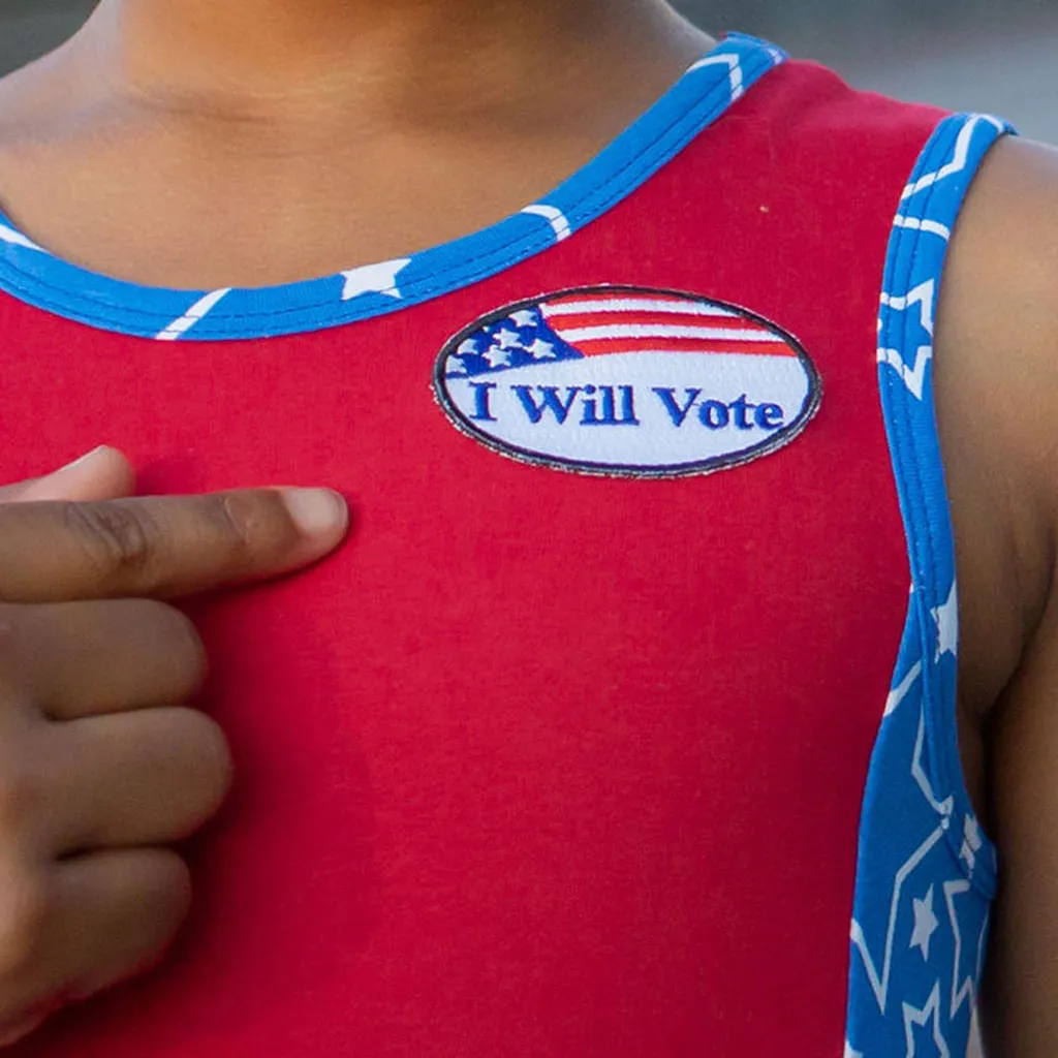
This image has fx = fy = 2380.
Measure longest side of the armhole trim at pixel (926, 458). -> The longest visible dimension of the armhole trim at pixel (926, 458) is 13.1 cm.
If you measured the black patch outline with a tape, what would you get along its longest side? -> The longest measurement of the black patch outline is around 6.5 cm.
